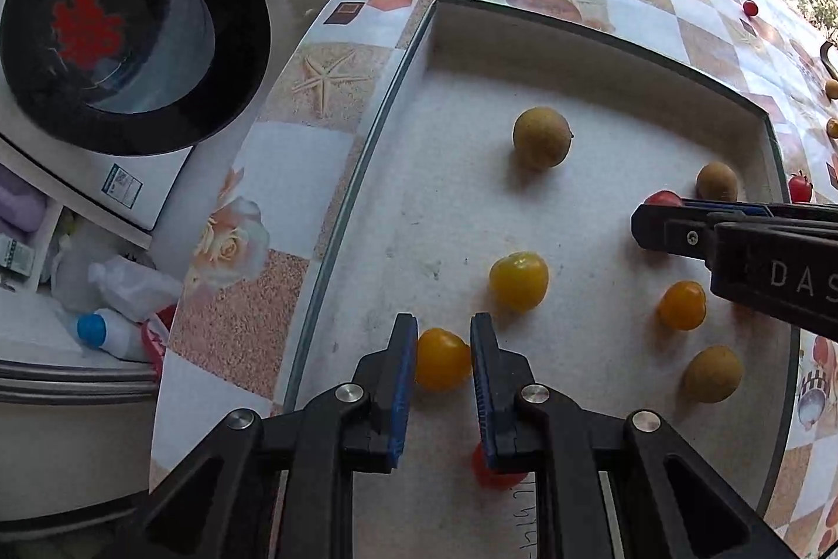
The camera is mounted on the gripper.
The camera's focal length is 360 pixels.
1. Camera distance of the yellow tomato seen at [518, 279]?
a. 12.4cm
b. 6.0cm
a
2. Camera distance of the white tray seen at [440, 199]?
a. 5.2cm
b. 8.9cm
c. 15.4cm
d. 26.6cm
c
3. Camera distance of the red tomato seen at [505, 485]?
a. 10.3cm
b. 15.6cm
a
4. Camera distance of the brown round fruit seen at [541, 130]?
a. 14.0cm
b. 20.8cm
a
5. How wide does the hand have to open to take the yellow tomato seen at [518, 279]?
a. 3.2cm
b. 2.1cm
b
